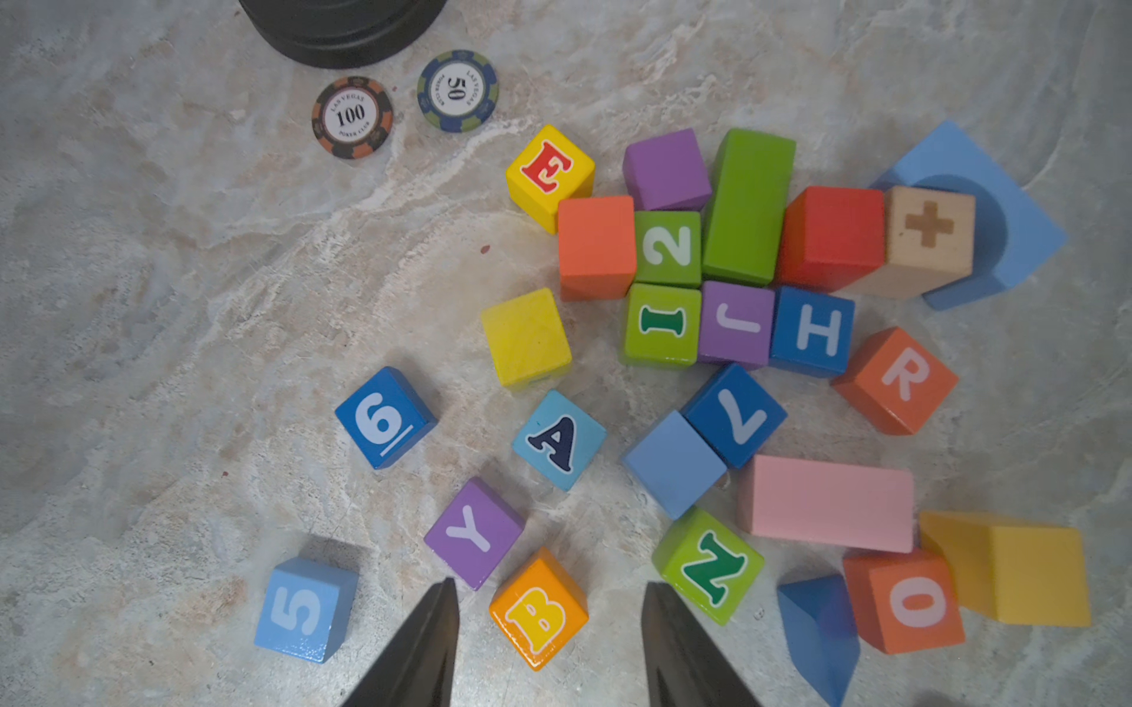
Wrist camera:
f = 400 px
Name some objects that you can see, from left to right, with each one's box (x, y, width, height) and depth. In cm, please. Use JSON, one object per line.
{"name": "blue number block", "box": [254, 557, 104, 106], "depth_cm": 16.3}
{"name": "poker chip", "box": [312, 77, 81, 82], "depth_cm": 20.2}
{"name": "blue number block", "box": [335, 366, 102, 103], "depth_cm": 17.0}
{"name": "poker chip", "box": [417, 49, 82, 84], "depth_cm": 20.1}
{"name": "purple letter block", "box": [424, 477, 101, 113], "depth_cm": 16.3}
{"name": "yellow block", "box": [481, 288, 91, 98], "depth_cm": 15.6}
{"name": "yellow block", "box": [506, 125, 89, 109], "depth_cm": 17.5}
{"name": "blue number block", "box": [513, 390, 94, 101], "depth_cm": 16.1}
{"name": "blue number block", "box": [623, 411, 103, 109], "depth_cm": 16.1}
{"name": "purple letter block", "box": [623, 128, 89, 83], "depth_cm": 17.6}
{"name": "green letter block", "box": [652, 507, 113, 118], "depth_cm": 15.2}
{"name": "blue number block", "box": [682, 363, 106, 105], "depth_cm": 16.2}
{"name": "purple letter block", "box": [698, 281, 77, 89], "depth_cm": 16.6}
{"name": "green letter block", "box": [703, 129, 93, 157], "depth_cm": 17.3}
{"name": "pink rectangular block", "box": [738, 455, 176, 98], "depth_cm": 15.6}
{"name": "blue number block", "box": [769, 286, 86, 92], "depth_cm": 16.4}
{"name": "blue number block", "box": [778, 575, 82, 132], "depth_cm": 14.5}
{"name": "orange letter block", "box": [831, 327, 128, 108], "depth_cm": 16.1}
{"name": "blue number block", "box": [873, 121, 194, 189], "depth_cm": 15.0}

